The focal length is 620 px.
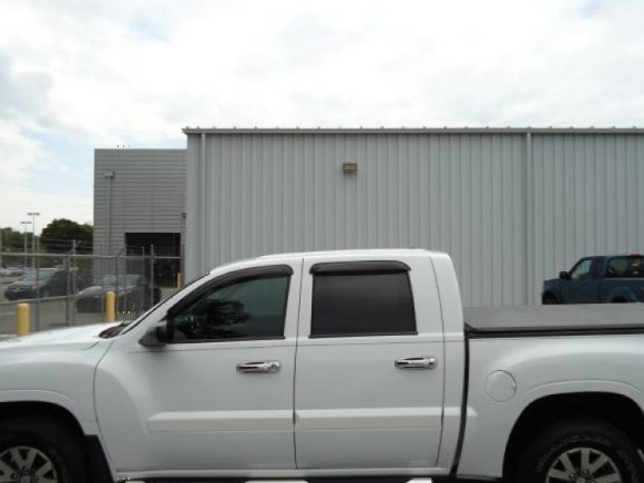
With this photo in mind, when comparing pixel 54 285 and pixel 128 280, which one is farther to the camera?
pixel 128 280

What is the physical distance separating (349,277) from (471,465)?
1.45 meters

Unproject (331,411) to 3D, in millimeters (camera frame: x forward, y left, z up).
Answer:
(3927, -64, -1081)

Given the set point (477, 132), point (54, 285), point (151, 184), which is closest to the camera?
point (54, 285)

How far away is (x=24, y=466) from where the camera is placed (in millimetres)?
4033

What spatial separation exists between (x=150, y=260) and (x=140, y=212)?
20.9 metres

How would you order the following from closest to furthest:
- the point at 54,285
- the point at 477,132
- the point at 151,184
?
1. the point at 54,285
2. the point at 477,132
3. the point at 151,184

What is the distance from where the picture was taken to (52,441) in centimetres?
399

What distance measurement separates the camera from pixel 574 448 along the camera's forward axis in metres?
3.88

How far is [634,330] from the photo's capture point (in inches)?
156

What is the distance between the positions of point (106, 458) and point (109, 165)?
40.0m

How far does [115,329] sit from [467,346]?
2.57 meters

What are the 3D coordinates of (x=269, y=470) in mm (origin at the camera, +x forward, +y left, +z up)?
(3981, 335, -1473)

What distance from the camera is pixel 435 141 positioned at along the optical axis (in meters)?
17.1

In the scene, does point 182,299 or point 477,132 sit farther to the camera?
point 477,132

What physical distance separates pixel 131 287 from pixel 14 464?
15.6 metres

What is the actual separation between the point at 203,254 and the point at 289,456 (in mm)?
13388

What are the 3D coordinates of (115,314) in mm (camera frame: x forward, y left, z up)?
(16916, 5559, -1965)

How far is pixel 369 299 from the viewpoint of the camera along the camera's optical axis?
4.14 m

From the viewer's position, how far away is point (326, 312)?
162 inches

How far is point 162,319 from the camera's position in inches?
163

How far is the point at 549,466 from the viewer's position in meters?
3.87

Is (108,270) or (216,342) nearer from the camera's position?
(216,342)
